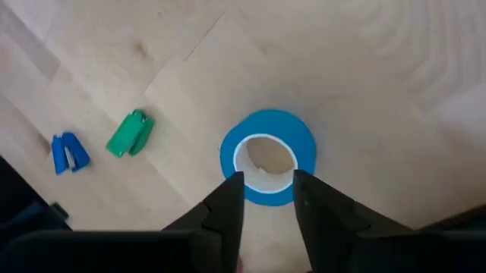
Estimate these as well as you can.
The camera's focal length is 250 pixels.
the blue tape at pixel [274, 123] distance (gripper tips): 5.6cm.
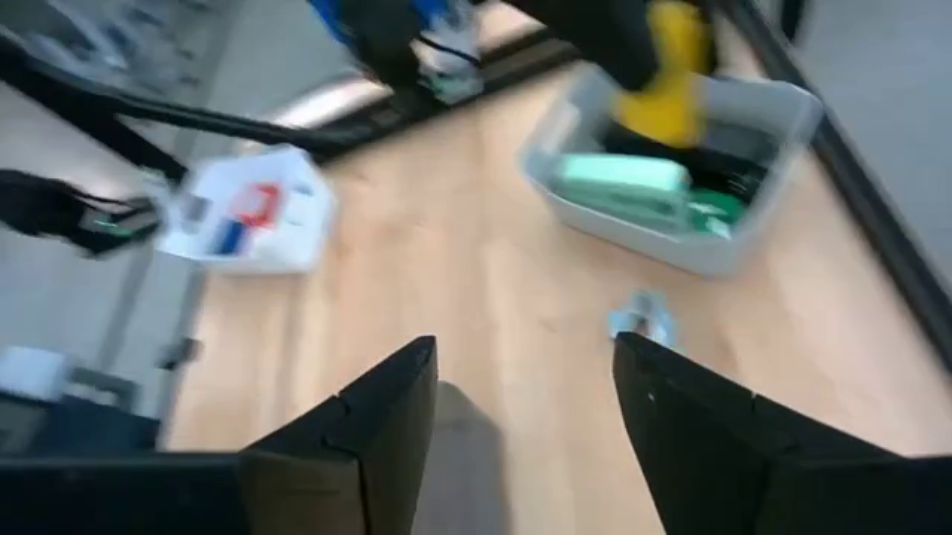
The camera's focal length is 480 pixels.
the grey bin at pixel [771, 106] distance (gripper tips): 35.7cm.
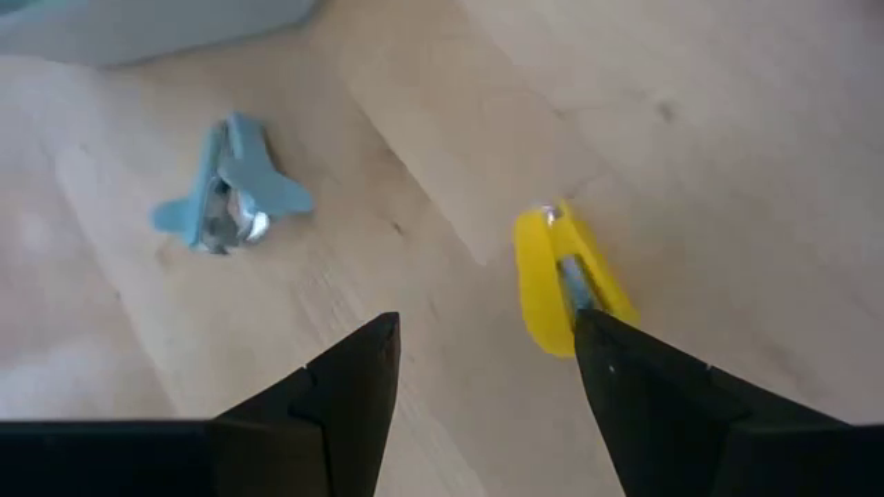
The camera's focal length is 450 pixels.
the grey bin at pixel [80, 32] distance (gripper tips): 18.7cm.
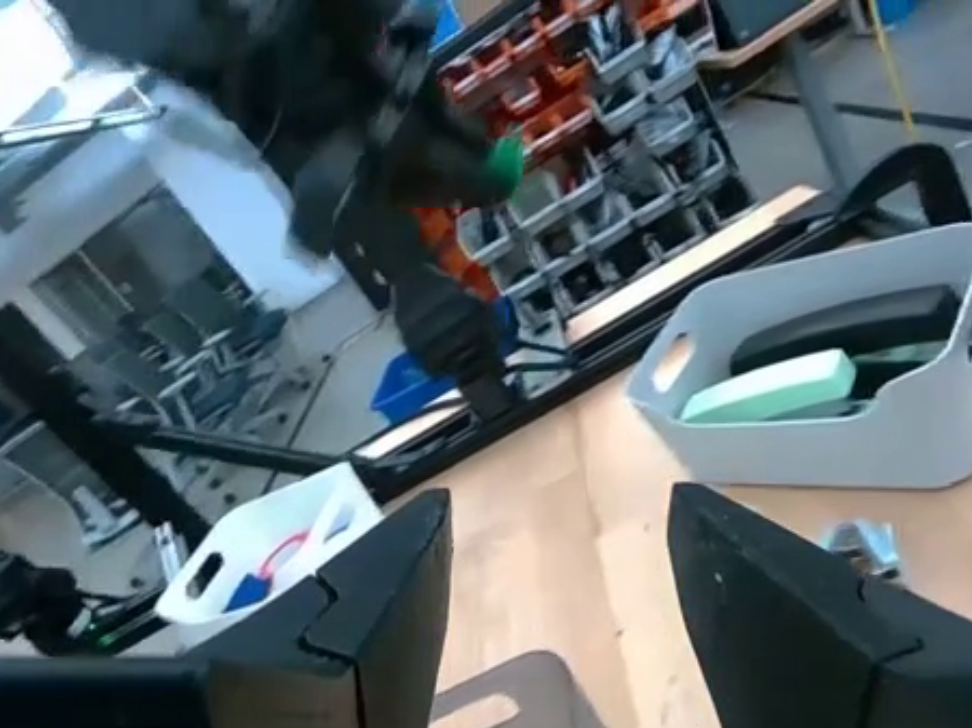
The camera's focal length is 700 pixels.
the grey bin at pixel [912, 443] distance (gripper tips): 31.6cm.
